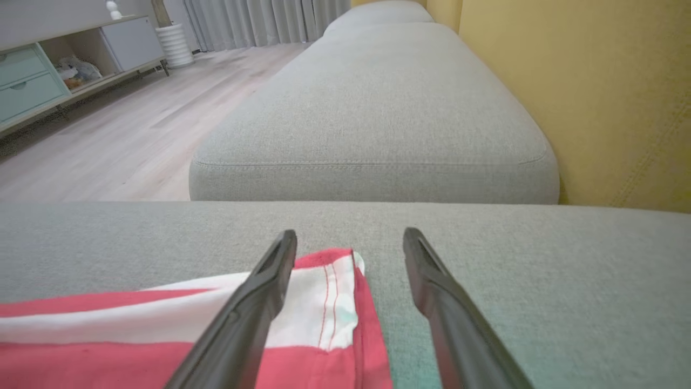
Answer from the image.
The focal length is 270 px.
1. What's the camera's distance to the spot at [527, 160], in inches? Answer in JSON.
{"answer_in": 12.9}
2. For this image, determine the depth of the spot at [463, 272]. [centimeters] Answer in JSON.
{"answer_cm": 16.2}
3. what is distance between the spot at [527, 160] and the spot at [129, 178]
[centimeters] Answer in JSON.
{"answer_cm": 135.4}
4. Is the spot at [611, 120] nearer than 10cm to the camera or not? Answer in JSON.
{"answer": false}
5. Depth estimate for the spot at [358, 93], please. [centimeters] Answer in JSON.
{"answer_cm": 44.7}
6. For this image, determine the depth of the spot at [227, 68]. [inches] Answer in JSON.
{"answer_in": 94.7}
